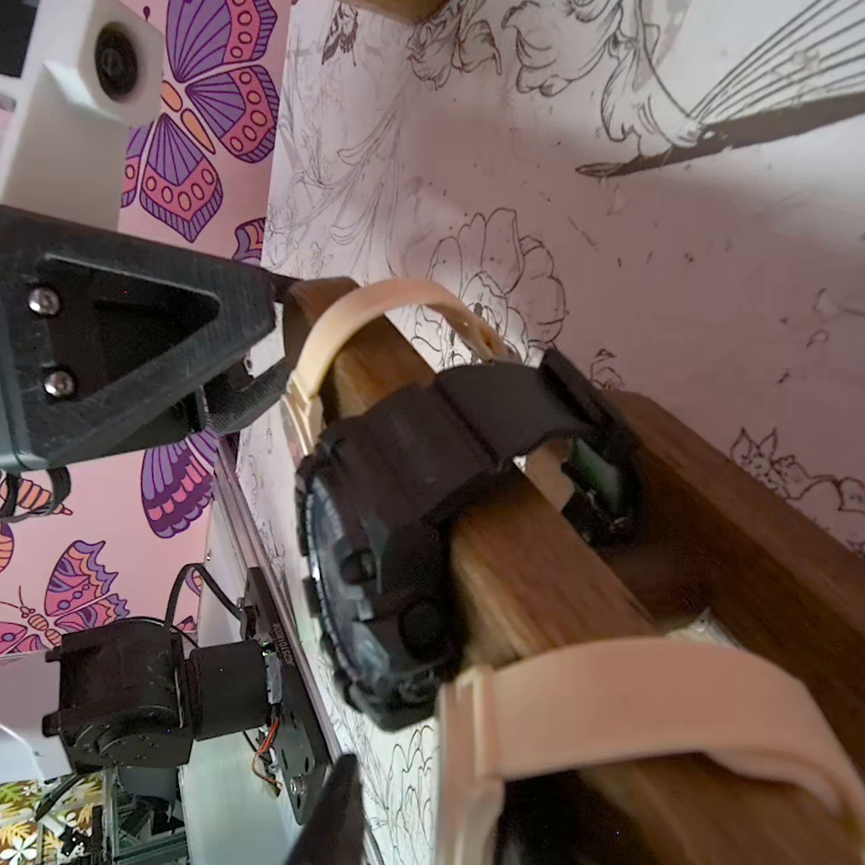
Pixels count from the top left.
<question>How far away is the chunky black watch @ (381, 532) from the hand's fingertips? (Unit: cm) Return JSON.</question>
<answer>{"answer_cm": 4.0}</answer>
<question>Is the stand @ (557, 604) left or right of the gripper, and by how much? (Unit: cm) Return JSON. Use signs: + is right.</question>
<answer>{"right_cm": 1.9}</answer>
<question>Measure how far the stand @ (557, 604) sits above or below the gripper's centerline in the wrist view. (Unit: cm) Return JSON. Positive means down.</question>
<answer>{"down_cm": -3.3}</answer>
